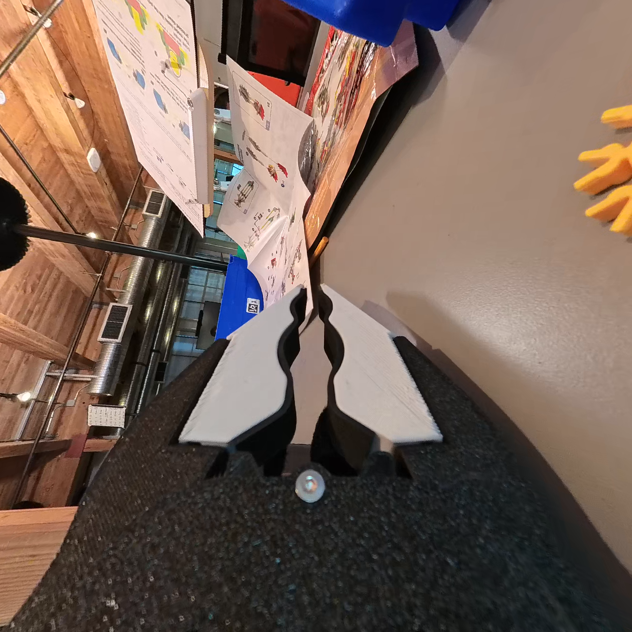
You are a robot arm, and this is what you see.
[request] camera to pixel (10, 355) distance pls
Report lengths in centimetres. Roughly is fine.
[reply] Maybe 329 cm.
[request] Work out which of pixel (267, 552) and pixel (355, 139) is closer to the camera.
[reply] Pixel (267, 552), it seems.
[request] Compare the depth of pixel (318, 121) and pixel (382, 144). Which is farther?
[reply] Pixel (318, 121) sits farther back.
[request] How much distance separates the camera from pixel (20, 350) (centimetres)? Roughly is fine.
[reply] 344 cm or so.
